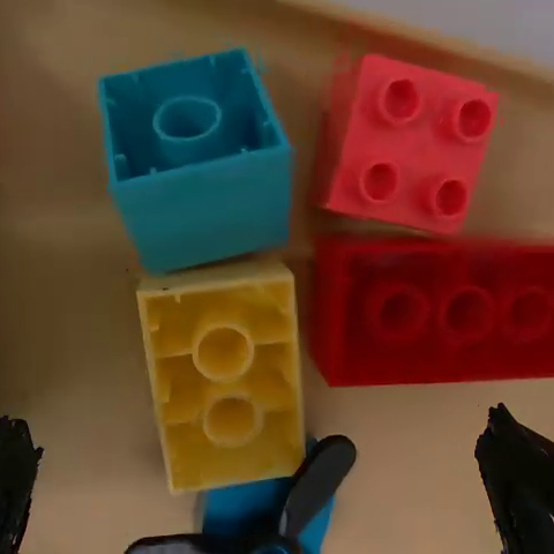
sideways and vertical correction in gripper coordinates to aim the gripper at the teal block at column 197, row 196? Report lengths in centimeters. left 1.0 centimeters and up 4.9 centimeters
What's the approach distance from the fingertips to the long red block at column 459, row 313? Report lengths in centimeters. 2.4 centimeters
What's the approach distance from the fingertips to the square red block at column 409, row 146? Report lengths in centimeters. 2.9 centimeters
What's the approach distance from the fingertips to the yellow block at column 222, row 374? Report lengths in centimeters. 1.1 centimeters
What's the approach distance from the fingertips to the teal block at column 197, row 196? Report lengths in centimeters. 1.4 centimeters
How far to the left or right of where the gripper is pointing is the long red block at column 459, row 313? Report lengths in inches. right 2.0 inches
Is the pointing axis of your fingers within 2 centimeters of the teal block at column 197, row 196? nope
